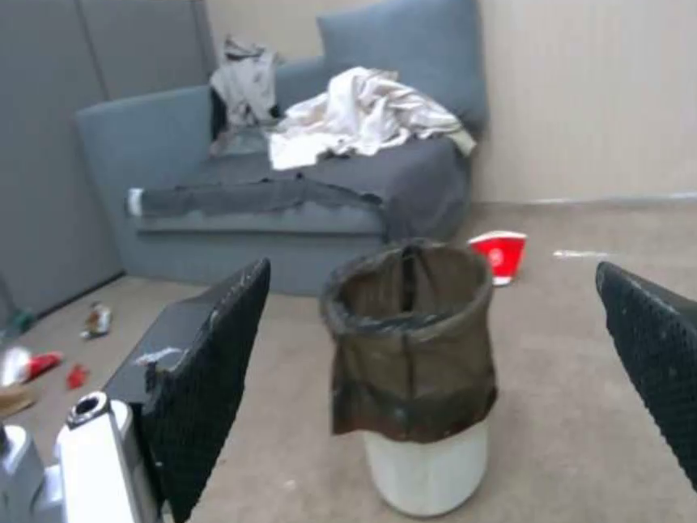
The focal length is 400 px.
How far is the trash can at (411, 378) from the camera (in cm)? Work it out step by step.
Physical size: about 22.6 cm
Edge pixels: (331, 381), (494, 375)
Apparent size = sqrt((494 - 331)^2 + (381 - 375)^2) = 163 px
Depth = focal length * physical size / apparent size = 400 * 22.6 / 163 = 55.5 cm
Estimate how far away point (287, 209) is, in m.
1.165
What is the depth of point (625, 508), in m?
0.532
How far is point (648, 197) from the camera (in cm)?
140.5
